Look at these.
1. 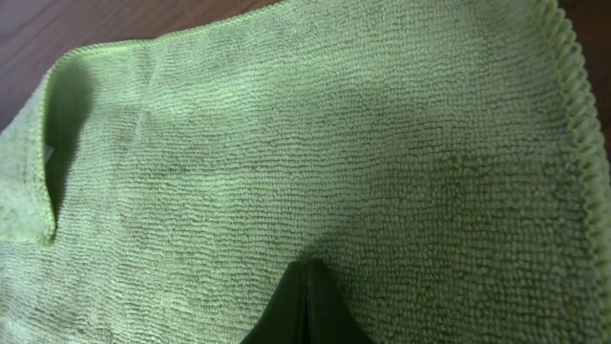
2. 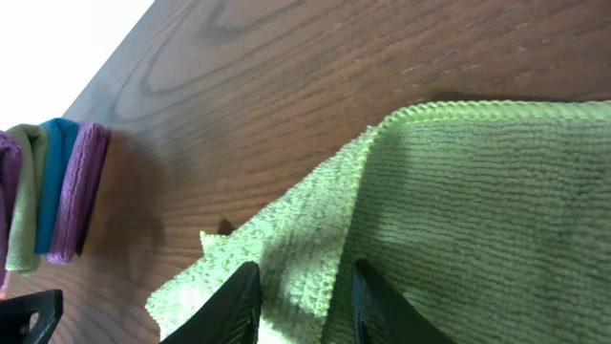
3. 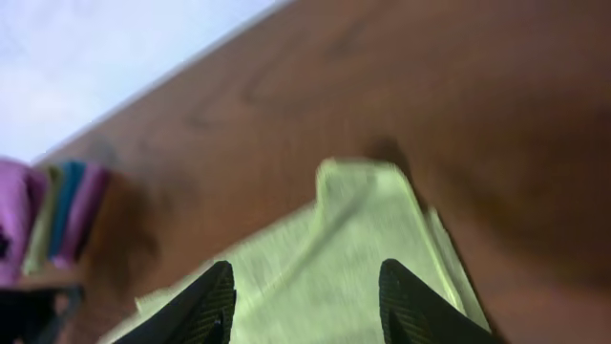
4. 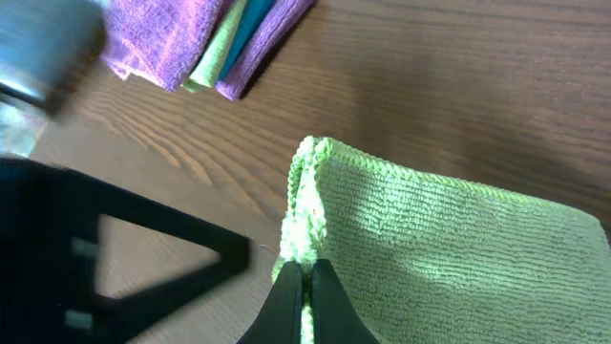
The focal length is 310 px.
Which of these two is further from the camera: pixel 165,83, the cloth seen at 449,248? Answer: Pixel 165,83
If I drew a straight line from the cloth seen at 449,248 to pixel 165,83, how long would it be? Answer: 269 mm
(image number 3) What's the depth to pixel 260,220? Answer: 258 mm
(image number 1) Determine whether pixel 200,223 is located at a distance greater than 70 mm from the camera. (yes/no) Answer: Yes
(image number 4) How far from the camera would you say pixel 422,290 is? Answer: 113 mm
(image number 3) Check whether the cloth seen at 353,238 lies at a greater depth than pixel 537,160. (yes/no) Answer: Yes
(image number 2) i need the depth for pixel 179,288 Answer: 122 mm
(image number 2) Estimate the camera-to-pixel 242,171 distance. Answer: 156 mm
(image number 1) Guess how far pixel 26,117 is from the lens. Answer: 145 mm
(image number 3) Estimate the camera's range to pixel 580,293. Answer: 135 mm
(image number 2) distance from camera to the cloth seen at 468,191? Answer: 82 mm
